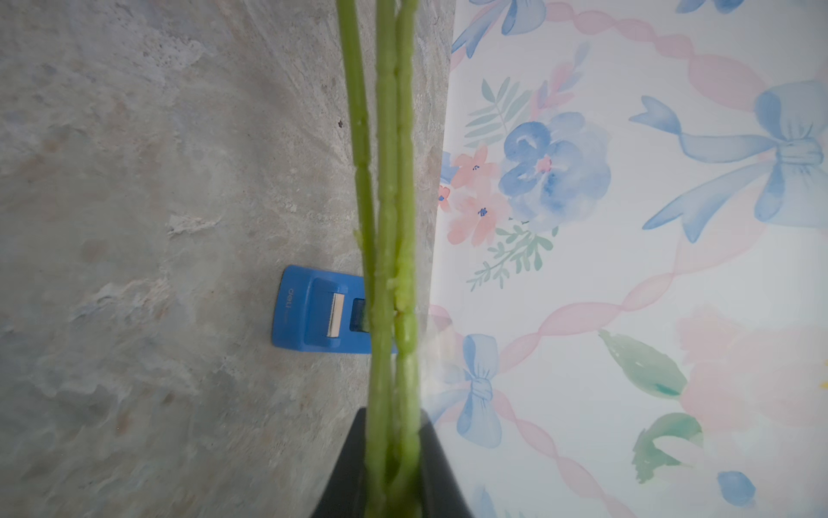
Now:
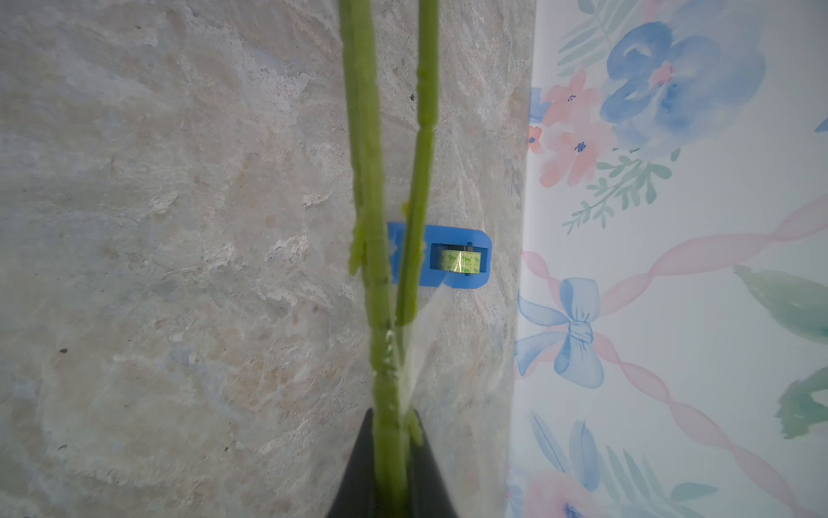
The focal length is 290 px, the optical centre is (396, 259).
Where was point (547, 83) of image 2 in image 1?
[456, 150]
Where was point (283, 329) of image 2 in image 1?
[91, 447]
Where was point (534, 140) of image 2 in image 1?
[443, 199]
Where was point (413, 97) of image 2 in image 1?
[341, 124]
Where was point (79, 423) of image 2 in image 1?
out of view
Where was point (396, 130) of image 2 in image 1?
[319, 155]
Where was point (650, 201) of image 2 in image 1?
[537, 268]
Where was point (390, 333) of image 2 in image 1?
moved
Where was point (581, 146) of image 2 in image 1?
[483, 212]
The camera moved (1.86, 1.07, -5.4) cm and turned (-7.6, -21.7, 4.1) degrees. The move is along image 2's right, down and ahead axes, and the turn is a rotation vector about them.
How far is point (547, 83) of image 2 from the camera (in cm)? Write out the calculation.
In image 1: (456, 150)
Lens distortion: small, but non-square pixels can throw off triangulation
Depth by eye ≈ 42.6 cm
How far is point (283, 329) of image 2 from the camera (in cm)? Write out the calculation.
In image 1: (91, 447)
Lens distortion: small, but non-square pixels can throw off triangulation
Depth by eye ≈ 21.6 cm
